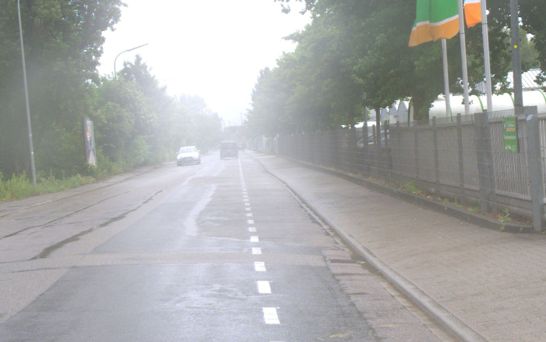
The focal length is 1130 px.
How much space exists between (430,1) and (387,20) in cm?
160

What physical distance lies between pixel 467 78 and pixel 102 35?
124ft

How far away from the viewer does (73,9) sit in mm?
60163

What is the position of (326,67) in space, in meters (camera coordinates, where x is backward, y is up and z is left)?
(-42.66, 3.87, -2.02)

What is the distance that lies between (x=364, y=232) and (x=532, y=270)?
23.8 feet

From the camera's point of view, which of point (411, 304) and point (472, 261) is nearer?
point (411, 304)

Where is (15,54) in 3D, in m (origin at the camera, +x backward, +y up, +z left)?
(-58.89, 6.04, 13.50)

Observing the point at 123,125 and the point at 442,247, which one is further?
the point at 123,125

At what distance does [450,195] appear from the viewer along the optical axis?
2249 centimetres

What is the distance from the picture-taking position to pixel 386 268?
48.0 feet

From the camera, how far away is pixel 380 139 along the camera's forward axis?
109 feet

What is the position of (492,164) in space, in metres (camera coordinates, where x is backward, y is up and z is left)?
(-18.26, 0.11, -3.56)

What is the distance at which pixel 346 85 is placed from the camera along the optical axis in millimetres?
35729

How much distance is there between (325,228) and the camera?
21.2 meters

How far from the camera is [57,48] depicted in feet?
203

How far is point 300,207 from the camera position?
27.8 metres

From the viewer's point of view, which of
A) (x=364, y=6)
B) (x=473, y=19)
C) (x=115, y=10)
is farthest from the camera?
(x=115, y=10)

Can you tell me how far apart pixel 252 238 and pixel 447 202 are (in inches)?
208

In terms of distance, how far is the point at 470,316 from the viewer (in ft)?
33.1

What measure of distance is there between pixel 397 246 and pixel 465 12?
291 inches

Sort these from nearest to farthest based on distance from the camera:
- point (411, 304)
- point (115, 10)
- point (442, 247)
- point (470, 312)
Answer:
point (470, 312) < point (411, 304) < point (442, 247) < point (115, 10)

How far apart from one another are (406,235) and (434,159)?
19.9 feet

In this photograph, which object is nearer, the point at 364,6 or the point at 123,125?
the point at 364,6
